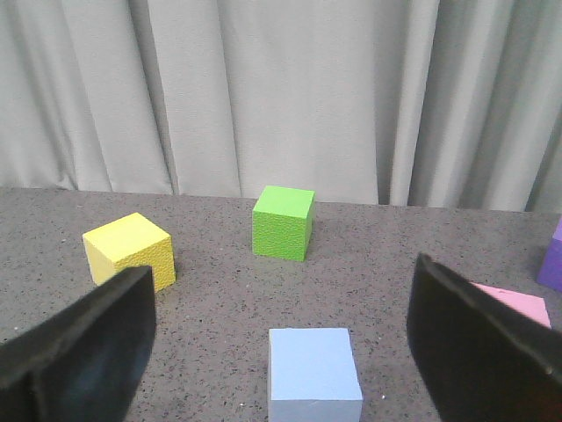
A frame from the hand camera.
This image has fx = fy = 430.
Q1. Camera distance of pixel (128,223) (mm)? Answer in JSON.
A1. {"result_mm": 441}

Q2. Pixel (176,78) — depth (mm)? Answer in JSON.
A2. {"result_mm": 521}

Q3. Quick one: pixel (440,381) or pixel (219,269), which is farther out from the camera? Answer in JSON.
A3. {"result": "pixel (219,269)"}

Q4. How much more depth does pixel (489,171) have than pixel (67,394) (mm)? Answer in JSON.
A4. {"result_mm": 554}

